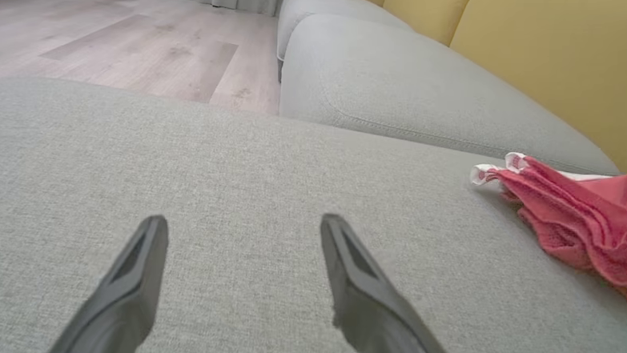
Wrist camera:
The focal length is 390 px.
Tell me the distance from the camera to pixel <559, 338>. Measure in cm. Answer in a sentence.
The distance between the lens and pixel <559, 338> is 24.0 cm.
Tell me the distance between pixel <559, 338> and pixel <352, 100>. Measure in cm. Answer in a sentence.
The straight-line distance between pixel <559, 338> and pixel <352, 100> is 50.7 cm.
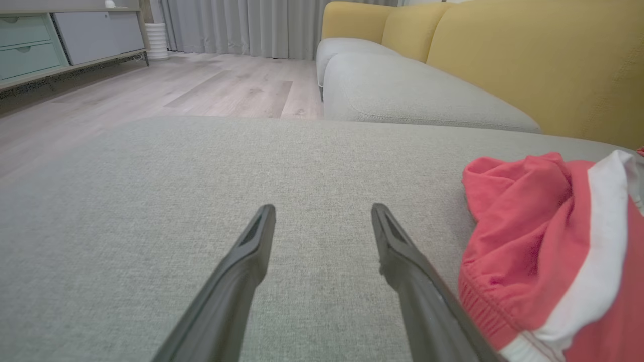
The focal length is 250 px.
Tell me the distance from the camera to pixel <230, 25>. Measure in cm. Answer in a sentence.
The distance between the lens and pixel <230, 25> is 316.4 cm.
Tell me the distance between pixel <234, 266> and pixel <230, 25>. Measure in cm. Answer in a sentence.
The straight-line distance between pixel <234, 266> and pixel <230, 25> is 398.1 cm.
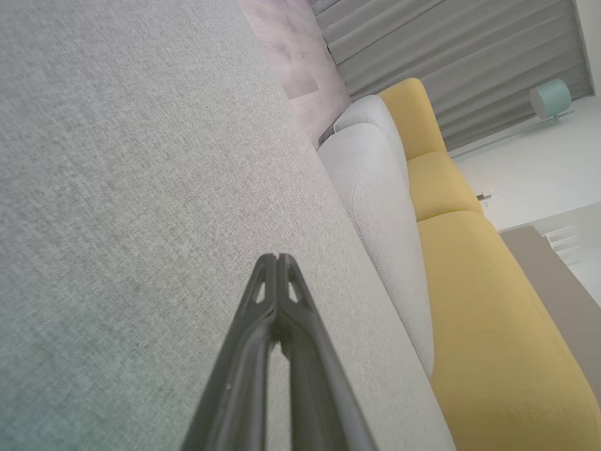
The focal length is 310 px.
Tell me the distance from the camera to pixel <138, 421>. Measure in cm. Answer in a sentence.
The distance between the lens and pixel <138, 421> is 10.3 cm.
Tell me the distance between pixel <132, 414> and pixel <536, 67>. Measure in cm. Answer in a sentence.
The straight-line distance between pixel <132, 414> and pixel <536, 67> is 418.7 cm.
